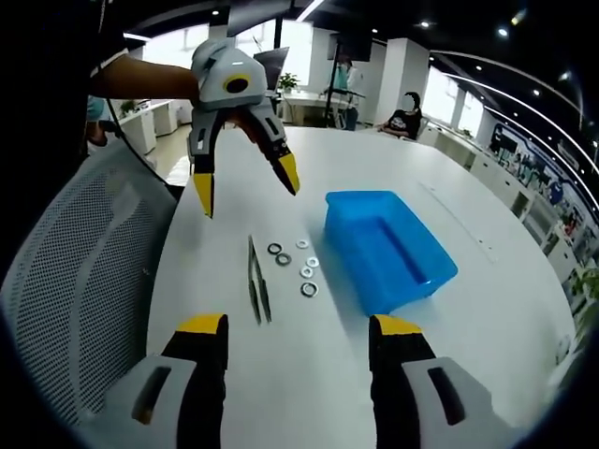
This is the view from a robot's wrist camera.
What distance is point (361, 364) from the camera at?
A) 0.54 meters
B) 0.15 meters
C) 0.28 meters
B)
What's the depth of point (293, 326) in this frame?
A) 0.05 meters
B) 0.32 meters
C) 0.18 meters
D) 0.10 meters
C)
How far from the camera would you say point (324, 114) is?
A) 0.60 meters
B) 0.33 meters
C) 1.09 meters
D) 1.98 meters
D)
